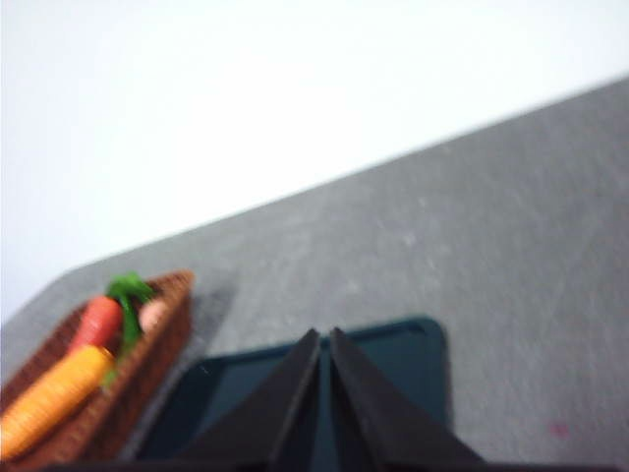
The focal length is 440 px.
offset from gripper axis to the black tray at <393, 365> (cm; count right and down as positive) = (5.6, 15.1)
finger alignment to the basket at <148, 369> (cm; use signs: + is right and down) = (-17.2, 21.1)
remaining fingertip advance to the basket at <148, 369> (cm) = 25.8
